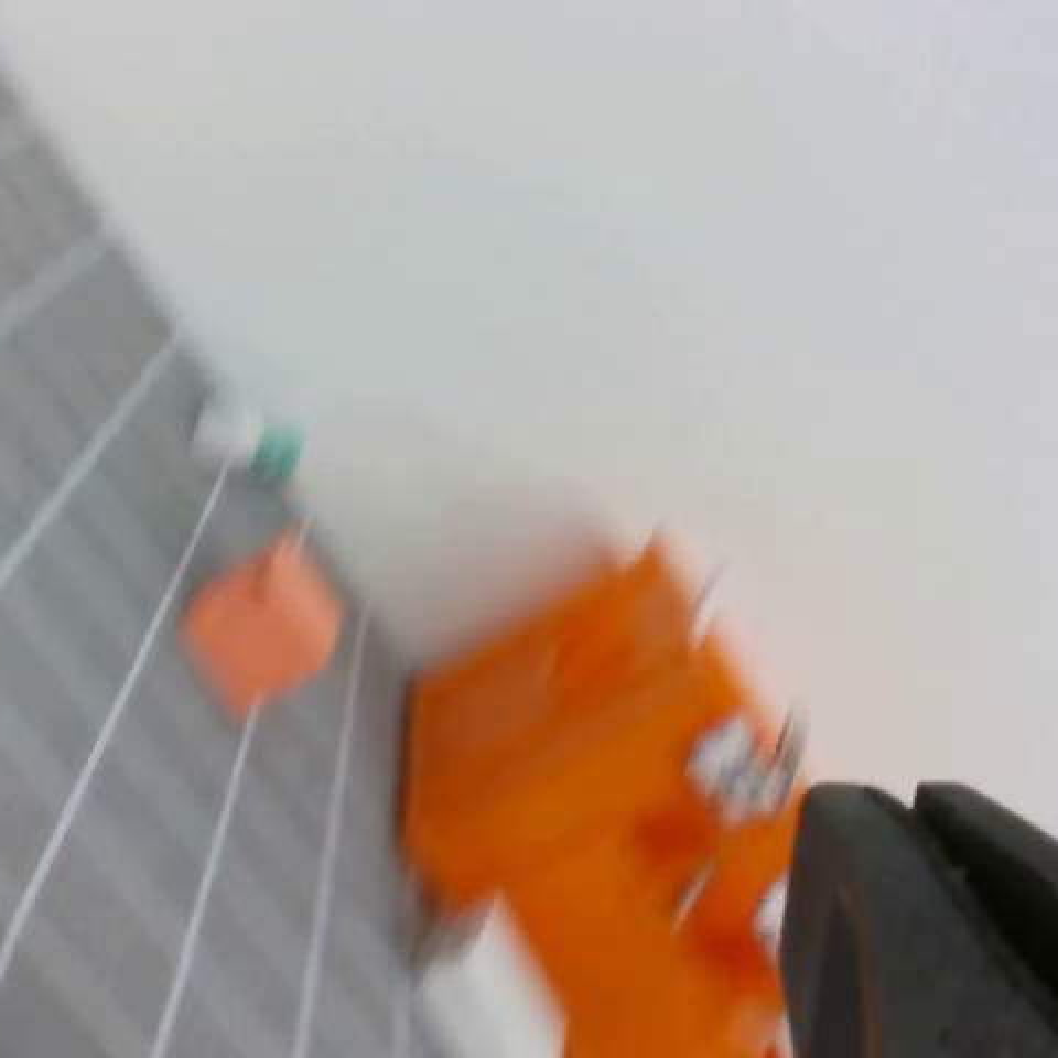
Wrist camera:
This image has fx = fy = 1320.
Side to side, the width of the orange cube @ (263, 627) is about 5.4 centimeters.
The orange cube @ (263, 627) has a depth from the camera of 43.5 centimeters.
